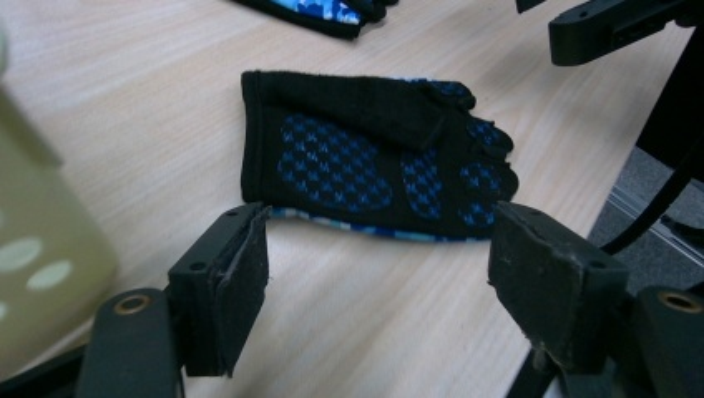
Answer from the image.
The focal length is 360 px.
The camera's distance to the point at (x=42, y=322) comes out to 10.2 centimetres.
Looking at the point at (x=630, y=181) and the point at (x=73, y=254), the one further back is the point at (x=630, y=181).
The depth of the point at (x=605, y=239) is 93.1 centimetres.
